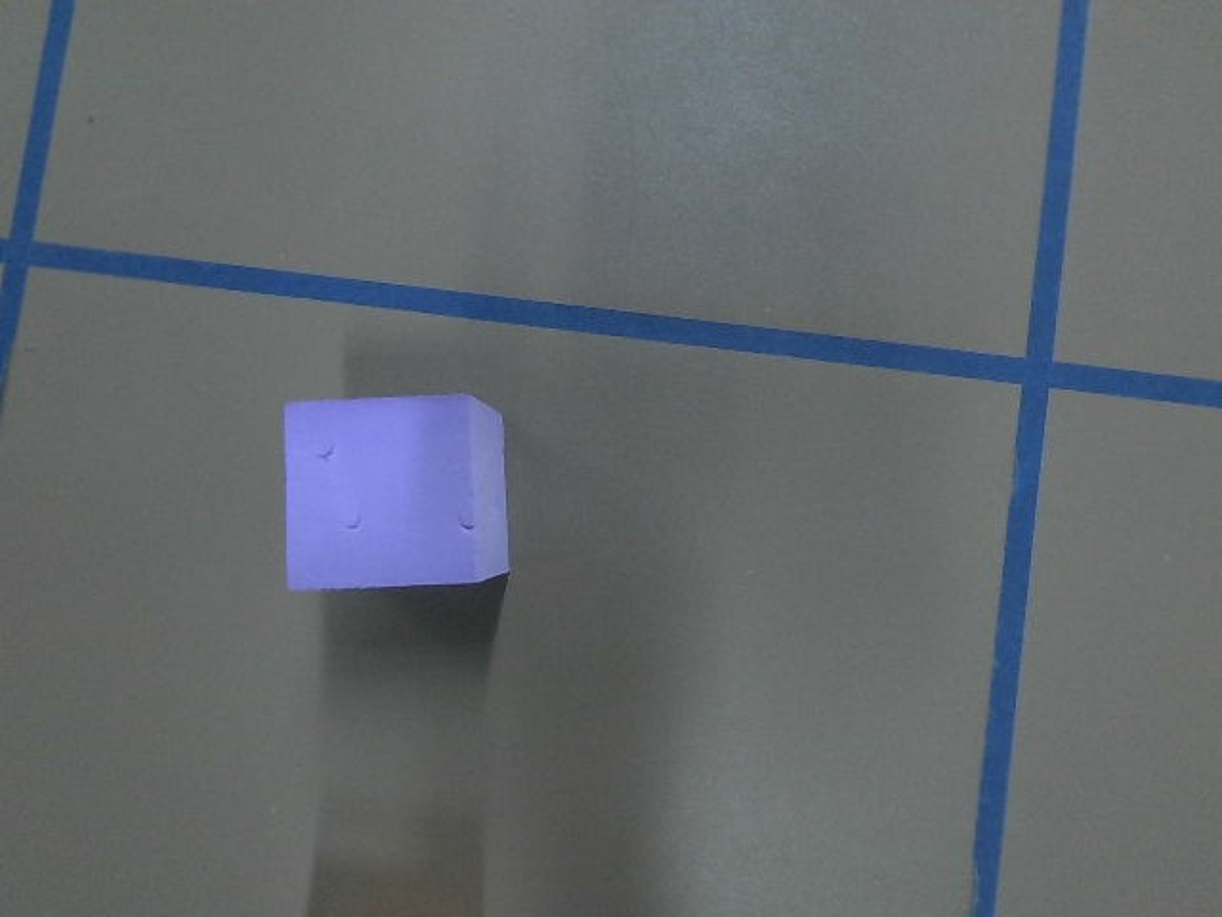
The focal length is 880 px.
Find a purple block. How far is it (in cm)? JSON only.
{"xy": [396, 478], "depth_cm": 28.0}
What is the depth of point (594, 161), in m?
0.34
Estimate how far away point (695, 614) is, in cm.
33.2
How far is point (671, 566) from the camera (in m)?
0.33
